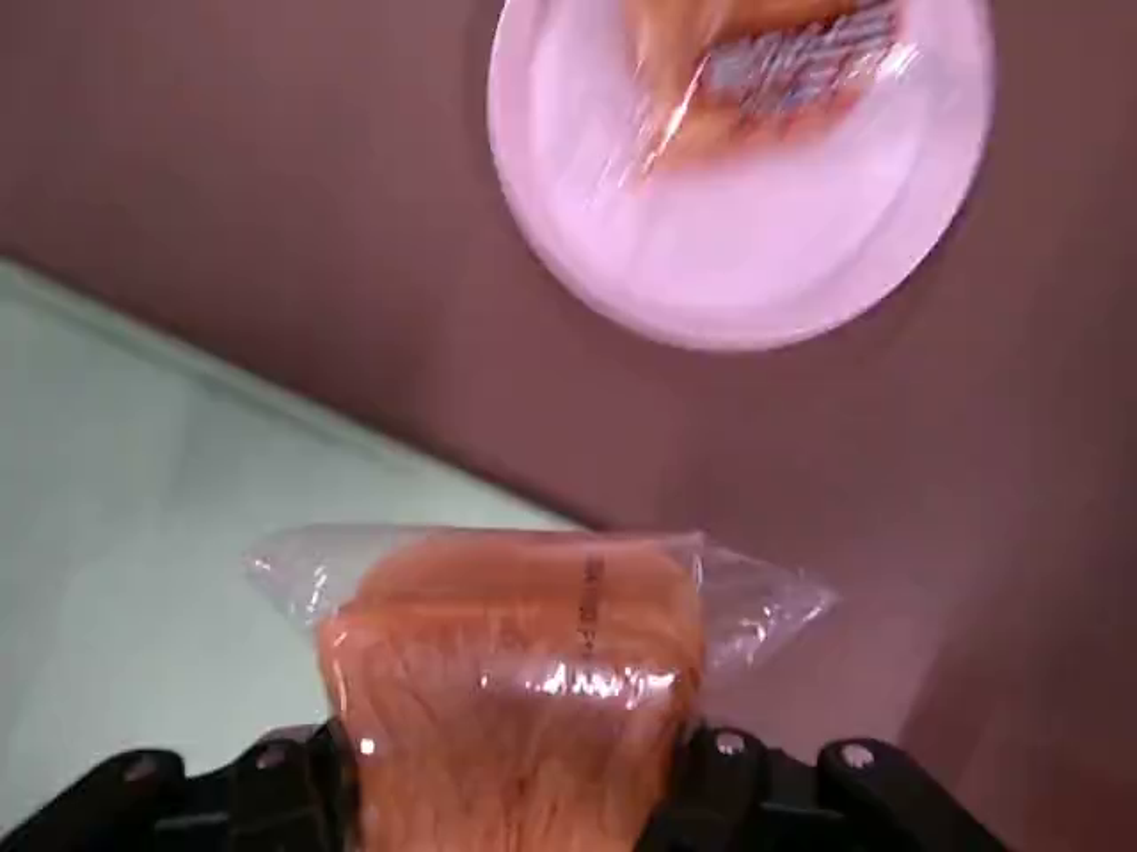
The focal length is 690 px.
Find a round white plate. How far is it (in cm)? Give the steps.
Pixel: (759, 249)
Edges: (500, 174), (972, 174)
Apparent size = 972 − 500 = 472 px
Real size ≈ 18.0 cm
Distance = focal length × real size ÷ apparent size = 690 × 18.0 ÷ 472 = 26.3 cm
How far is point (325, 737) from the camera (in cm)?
11.4
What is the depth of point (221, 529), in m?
0.285
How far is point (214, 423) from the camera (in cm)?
28.1
